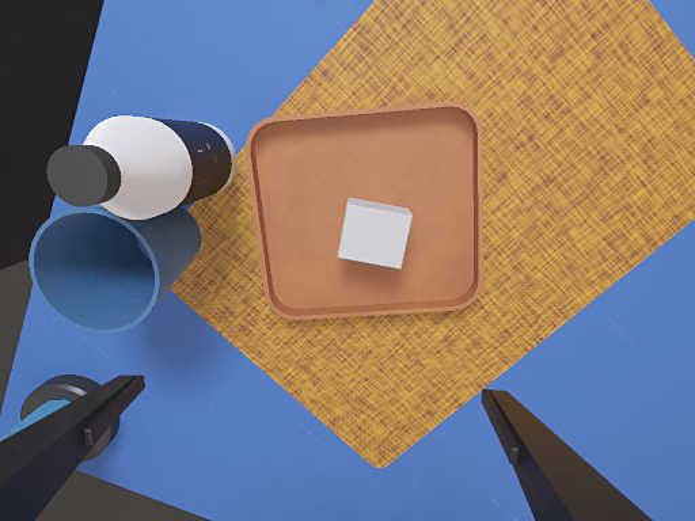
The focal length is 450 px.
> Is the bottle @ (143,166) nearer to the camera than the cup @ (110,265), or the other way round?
bottle
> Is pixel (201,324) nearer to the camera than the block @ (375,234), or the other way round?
block @ (375,234)
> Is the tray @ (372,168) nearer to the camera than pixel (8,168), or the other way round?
tray @ (372,168)
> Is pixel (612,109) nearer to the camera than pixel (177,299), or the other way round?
pixel (612,109)
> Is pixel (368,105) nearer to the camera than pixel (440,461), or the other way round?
pixel (368,105)
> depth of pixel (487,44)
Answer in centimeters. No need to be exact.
35
